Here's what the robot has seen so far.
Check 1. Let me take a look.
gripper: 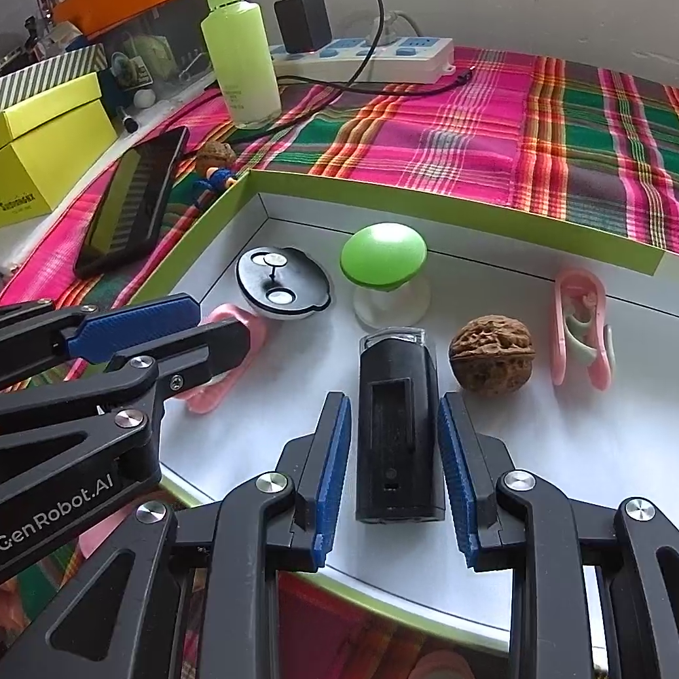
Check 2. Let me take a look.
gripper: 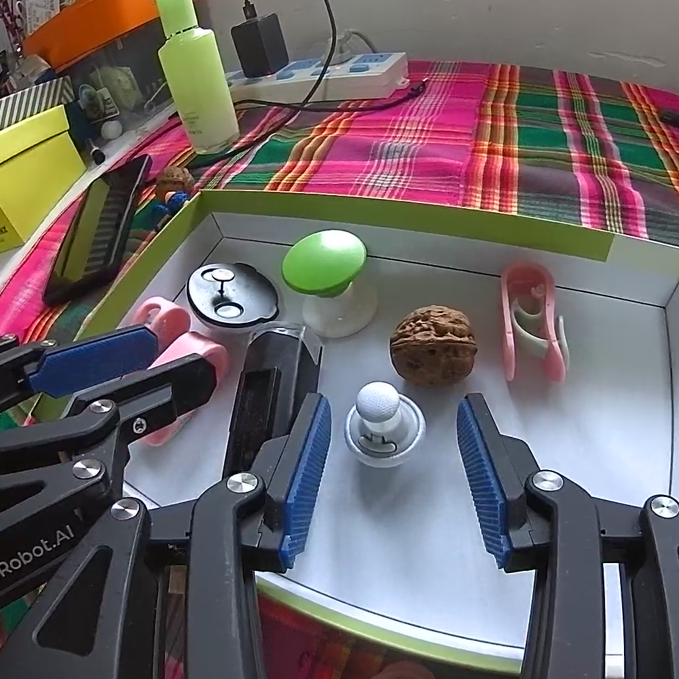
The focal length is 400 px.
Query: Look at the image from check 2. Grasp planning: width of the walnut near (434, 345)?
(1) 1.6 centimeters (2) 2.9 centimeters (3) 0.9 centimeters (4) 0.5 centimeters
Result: 2
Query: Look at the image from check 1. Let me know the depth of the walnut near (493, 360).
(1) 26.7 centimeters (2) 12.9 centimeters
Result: 2
